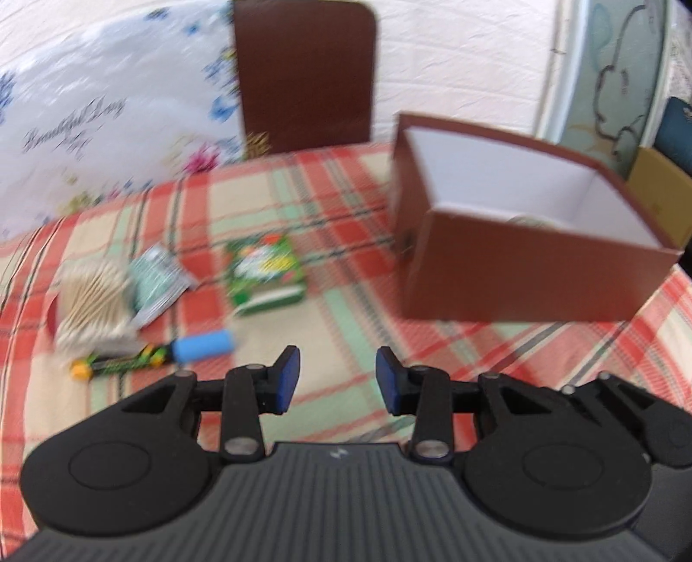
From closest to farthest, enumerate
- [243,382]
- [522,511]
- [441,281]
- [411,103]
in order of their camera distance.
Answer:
1. [522,511]
2. [243,382]
3. [441,281]
4. [411,103]

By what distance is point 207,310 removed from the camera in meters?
0.24

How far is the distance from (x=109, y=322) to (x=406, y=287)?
21.6 centimetres

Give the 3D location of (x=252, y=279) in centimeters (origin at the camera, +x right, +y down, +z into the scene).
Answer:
(-6.4, 0.1, 23.9)

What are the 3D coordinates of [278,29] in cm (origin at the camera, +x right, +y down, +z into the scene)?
(-7.5, -32.1, 31.9)

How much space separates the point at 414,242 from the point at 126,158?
0.39m

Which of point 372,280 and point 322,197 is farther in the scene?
point 322,197

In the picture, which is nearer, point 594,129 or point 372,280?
point 372,280

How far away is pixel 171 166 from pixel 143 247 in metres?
0.16

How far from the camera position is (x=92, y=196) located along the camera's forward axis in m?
0.35

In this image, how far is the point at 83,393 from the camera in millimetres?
174

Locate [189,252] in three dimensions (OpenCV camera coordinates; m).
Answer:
(-0.140, -0.025, 0.283)

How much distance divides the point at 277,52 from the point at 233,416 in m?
0.43

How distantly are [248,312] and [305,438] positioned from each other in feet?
0.35

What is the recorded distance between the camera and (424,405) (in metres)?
0.08

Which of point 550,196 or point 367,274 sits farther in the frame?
point 550,196

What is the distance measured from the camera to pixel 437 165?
1.064 feet

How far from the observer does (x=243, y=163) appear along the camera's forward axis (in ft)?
1.36

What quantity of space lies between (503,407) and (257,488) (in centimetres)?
6.2

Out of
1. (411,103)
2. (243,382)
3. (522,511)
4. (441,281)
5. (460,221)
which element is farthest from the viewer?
(411,103)

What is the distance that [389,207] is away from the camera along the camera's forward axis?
1.065ft

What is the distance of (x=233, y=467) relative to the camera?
0.05 metres

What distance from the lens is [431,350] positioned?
0.22 meters
